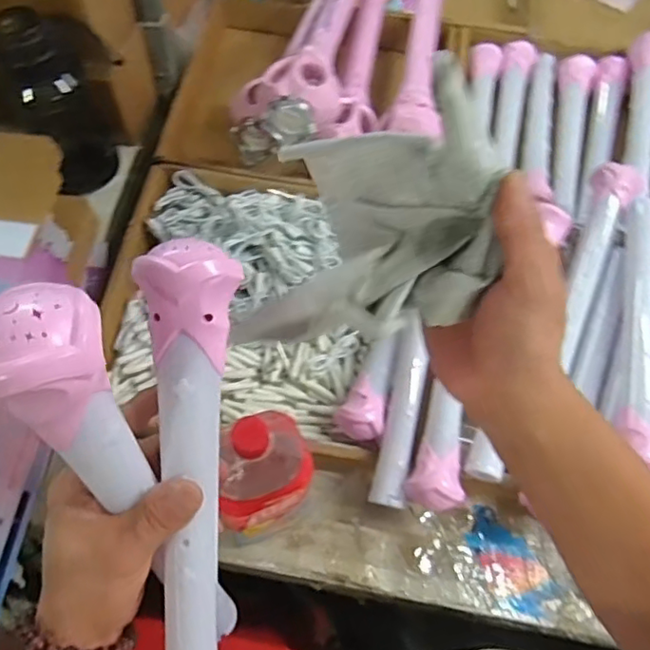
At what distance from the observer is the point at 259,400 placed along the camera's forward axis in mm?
652

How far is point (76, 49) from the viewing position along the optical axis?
66.2 cm

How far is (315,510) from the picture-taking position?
0.623 metres

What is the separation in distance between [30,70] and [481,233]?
58.1 cm

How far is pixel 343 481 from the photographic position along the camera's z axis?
2.093 feet

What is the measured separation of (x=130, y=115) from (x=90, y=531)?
0.660 metres

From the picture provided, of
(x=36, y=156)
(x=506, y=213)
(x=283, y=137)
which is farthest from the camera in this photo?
(x=283, y=137)

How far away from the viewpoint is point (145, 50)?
0.773m

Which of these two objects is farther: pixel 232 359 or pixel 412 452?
pixel 232 359

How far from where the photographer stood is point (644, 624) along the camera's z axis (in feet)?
1.026

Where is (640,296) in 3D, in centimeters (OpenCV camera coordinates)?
(32.1, -2.8, 61.6)

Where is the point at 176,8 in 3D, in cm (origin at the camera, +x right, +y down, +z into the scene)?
(-21.5, -45.5, 84.5)

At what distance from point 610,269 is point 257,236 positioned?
396 mm

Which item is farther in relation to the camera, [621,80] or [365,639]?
[365,639]

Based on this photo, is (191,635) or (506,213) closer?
(506,213)

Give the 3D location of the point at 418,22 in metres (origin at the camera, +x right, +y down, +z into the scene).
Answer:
(0.134, -0.437, 0.864)

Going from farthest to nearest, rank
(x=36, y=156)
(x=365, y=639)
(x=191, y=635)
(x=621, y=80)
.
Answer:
(x=365, y=639) > (x=621, y=80) > (x=36, y=156) > (x=191, y=635)

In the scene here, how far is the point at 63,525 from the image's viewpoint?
29.1cm

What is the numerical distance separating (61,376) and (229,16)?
87.7 centimetres

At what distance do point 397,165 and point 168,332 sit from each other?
137mm

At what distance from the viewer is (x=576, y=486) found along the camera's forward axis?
0.998 ft

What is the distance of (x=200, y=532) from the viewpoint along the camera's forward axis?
0.307m

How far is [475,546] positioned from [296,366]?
0.270m
